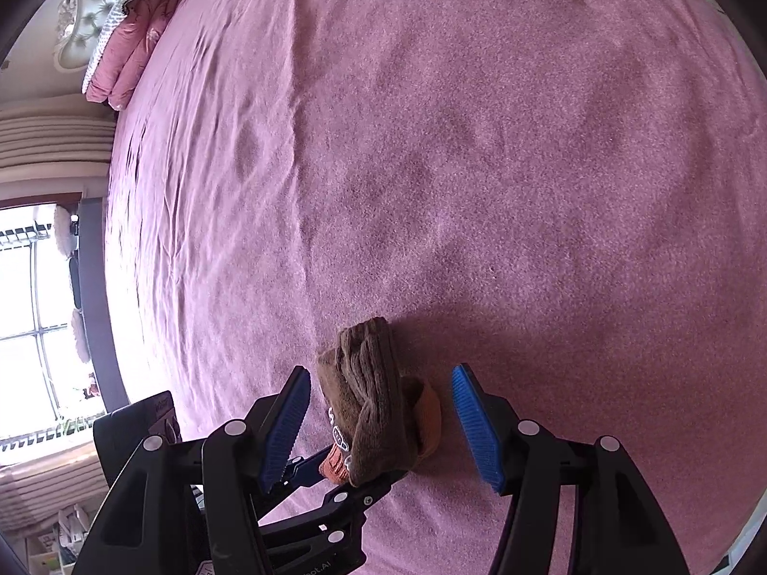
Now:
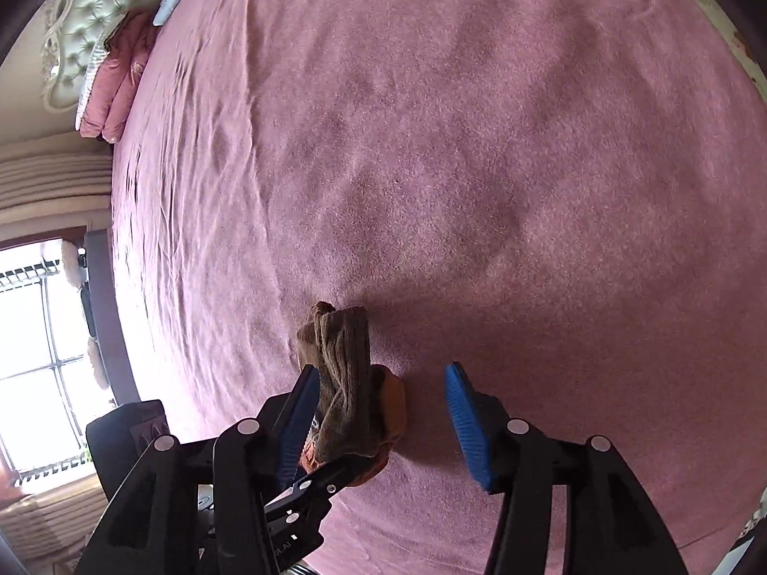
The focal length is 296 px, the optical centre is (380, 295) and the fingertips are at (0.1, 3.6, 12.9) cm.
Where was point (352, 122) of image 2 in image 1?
[440, 174]
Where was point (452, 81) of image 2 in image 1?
[574, 166]
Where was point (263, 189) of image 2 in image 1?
[305, 222]
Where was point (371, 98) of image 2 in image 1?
[470, 152]
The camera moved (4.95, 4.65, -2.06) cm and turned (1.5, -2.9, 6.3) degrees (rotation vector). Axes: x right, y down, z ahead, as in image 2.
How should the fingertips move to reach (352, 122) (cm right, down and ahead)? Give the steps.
In image 1: (440, 174)
Lens distortion: too large to triangulate
Estimated depth ≈ 16.0 cm
Right of the camera ≈ -1.8 cm
Down from the camera ≈ -10.7 cm
Offset = (right, down, depth) - fingertips = (-1.8, -10.7, 16.0) - (0.1, 3.6, 12.9) = (-1.9, -14.3, 3.1) cm
Would closing now pinch that exact spot? no
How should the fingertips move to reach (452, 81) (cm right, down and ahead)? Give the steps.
In image 1: (574, 166)
Lens distortion: too large to triangulate
Estimated depth ≈ 12.3 cm
Right of the camera ≈ 3.8 cm
Down from the camera ≈ -11.3 cm
Offset = (right, down, depth) - fingertips = (3.8, -11.3, 12.3) - (0.1, 3.6, 12.9) = (3.7, -14.9, -0.6) cm
Would closing now pinch that exact spot? no
